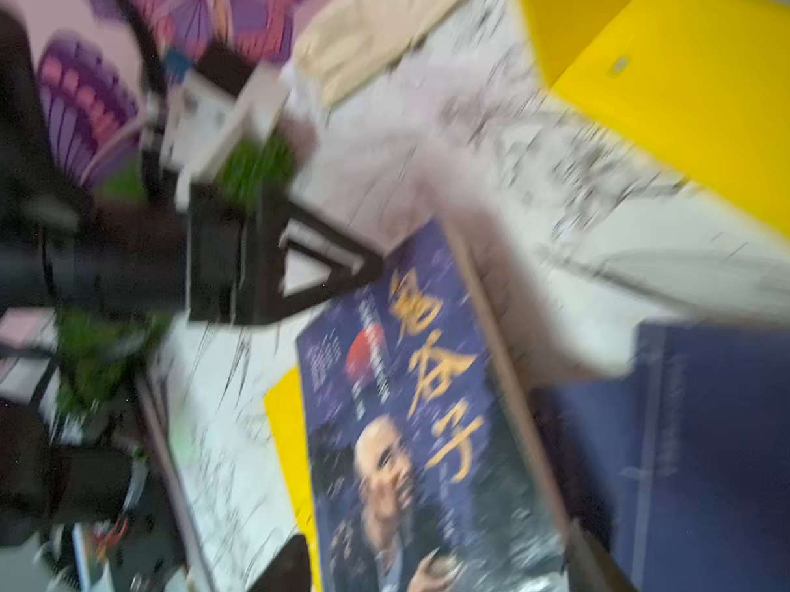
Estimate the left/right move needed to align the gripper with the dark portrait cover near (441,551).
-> right: 0.2 inches
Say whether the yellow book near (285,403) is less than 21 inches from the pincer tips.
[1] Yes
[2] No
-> 1
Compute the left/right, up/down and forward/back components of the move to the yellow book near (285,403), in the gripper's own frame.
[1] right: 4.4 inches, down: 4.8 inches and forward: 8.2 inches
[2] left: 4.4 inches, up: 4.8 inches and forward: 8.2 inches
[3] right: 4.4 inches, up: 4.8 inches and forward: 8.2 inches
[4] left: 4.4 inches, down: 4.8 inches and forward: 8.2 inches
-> 4
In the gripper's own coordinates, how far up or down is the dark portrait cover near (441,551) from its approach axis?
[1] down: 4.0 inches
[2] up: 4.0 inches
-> 1
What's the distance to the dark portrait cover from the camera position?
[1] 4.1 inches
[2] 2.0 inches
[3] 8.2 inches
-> 3
